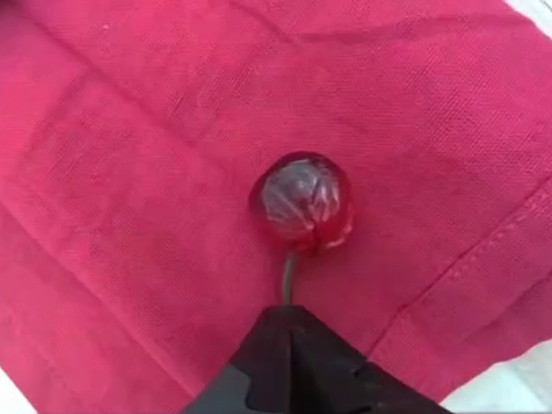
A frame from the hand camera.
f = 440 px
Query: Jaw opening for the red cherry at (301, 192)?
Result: 2.2 cm
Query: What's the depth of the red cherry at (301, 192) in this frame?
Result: 9.1 cm
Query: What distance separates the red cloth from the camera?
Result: 10.6 cm
